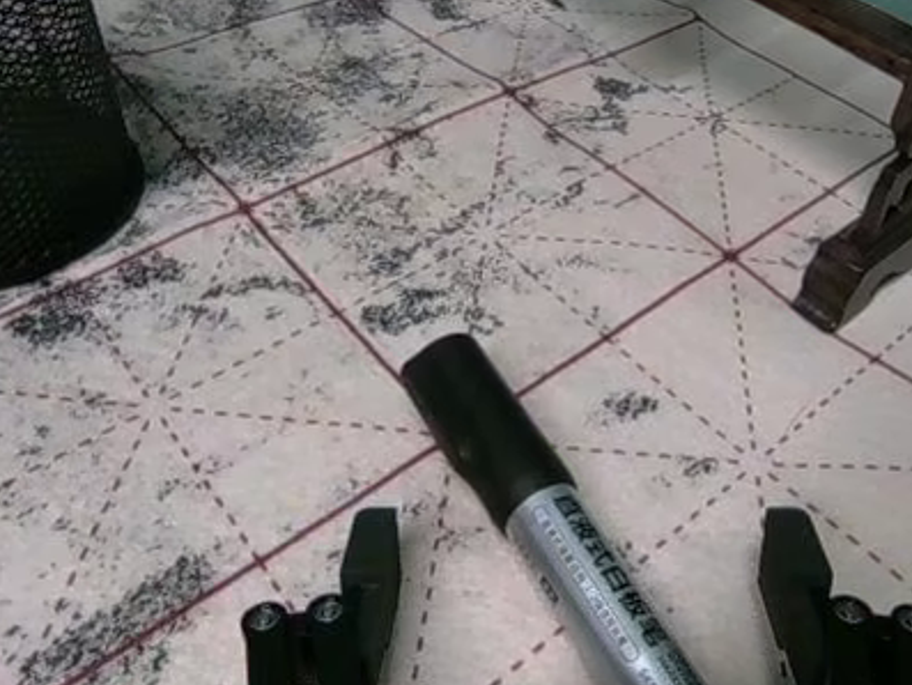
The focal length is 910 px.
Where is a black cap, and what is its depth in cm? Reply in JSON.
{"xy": [481, 424], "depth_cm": 19.4}
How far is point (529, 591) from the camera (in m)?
0.18
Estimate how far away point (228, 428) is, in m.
0.21
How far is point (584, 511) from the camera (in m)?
0.18
